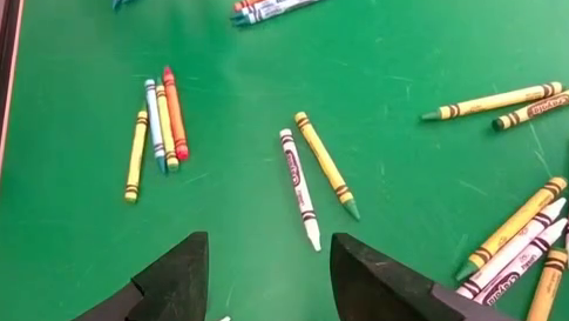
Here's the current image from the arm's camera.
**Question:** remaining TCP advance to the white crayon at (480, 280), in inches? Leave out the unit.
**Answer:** 3.7

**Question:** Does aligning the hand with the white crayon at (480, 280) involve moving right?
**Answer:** yes

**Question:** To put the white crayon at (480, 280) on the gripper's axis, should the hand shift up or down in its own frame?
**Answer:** down

